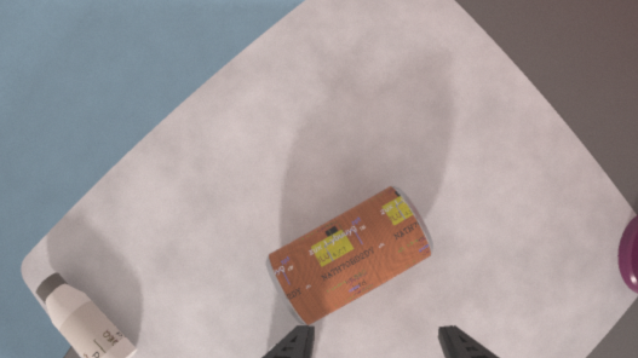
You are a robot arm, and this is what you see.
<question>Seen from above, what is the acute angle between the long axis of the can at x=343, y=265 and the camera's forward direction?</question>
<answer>63 deg.</answer>
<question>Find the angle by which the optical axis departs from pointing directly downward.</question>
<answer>4 deg.</answer>
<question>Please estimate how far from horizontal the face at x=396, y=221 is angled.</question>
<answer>14 deg.</answer>
